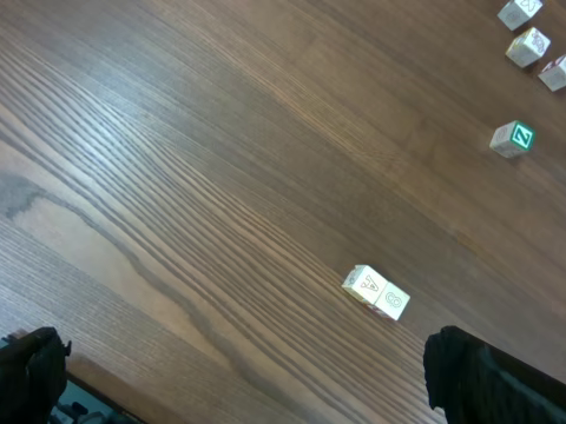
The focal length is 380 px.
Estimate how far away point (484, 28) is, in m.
0.507
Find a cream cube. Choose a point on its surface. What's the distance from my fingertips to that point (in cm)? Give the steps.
Where the fingertips would meet: at (246, 347), depth ~ 9.5 cm
Cream cube: at (526, 51), depth ~ 48.8 cm
Ahead = object depth - fingertip depth = 48.8 - 9.5 = 39.3 cm
Right of the fingertips ~ 35.7 cm
Down from the fingertips ~ -24.2 cm
Straight-line distance = sqrt(ahead**2 + right**2 + down**2) = sqrt(39.3**2 + 35.7**2 + (-24.2)**2) = 58.3 cm
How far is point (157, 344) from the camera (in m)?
0.377
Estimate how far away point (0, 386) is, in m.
0.072
